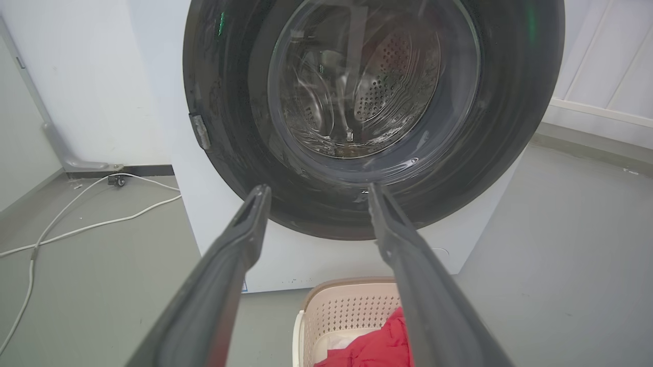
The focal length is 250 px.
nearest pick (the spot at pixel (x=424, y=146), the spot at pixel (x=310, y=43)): the spot at pixel (x=310, y=43)
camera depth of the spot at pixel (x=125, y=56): 0.82 metres
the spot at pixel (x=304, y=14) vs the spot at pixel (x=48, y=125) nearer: the spot at pixel (x=304, y=14)
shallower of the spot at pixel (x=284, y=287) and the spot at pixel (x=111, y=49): the spot at pixel (x=284, y=287)
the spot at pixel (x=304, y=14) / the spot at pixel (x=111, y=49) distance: 0.87 metres
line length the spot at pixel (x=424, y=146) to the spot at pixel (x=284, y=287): 0.45 metres
